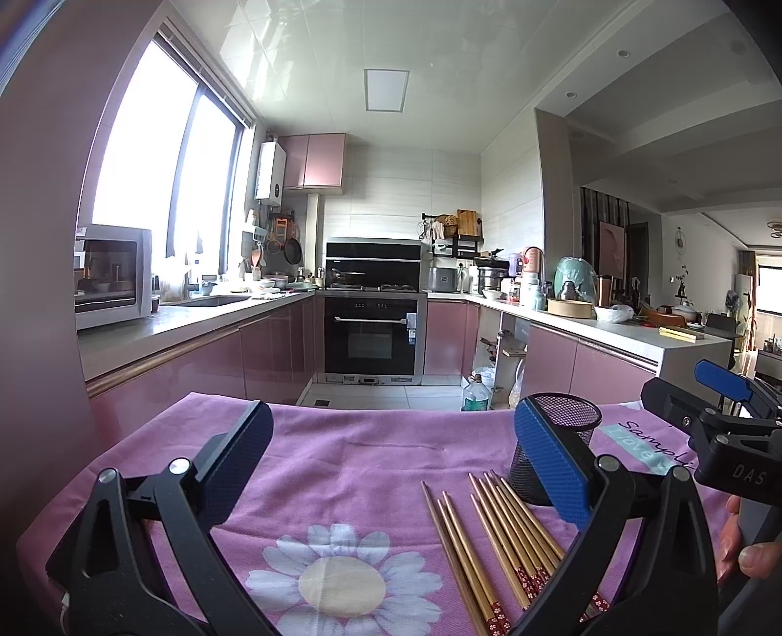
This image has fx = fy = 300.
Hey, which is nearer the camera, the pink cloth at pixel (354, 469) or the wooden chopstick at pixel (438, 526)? The wooden chopstick
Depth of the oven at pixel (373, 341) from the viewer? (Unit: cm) Roughly 242.2 centimeters
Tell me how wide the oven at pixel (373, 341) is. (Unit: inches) Roughly 32.6 inches
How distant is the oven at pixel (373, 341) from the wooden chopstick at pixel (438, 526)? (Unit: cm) Roughly 221.7 centimeters
